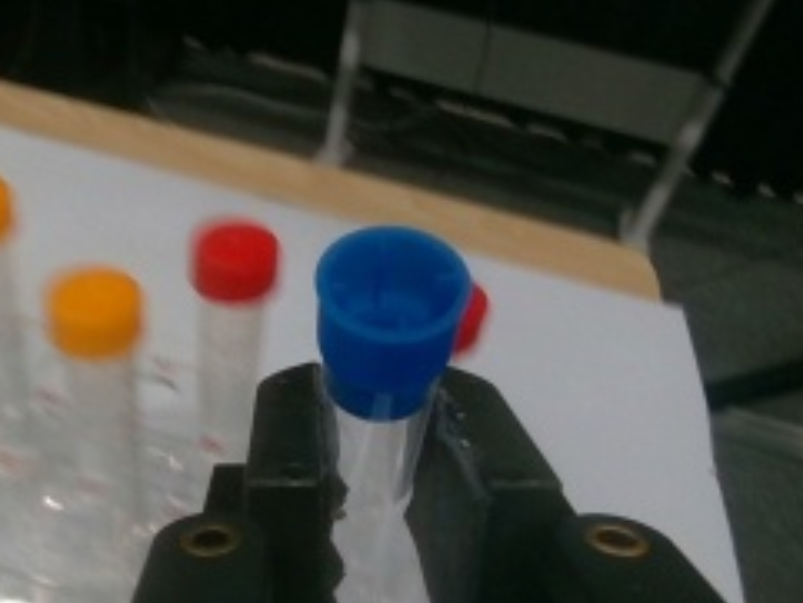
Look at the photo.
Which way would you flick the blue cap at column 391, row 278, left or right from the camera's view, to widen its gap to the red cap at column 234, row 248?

right

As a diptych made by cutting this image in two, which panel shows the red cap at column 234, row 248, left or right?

left

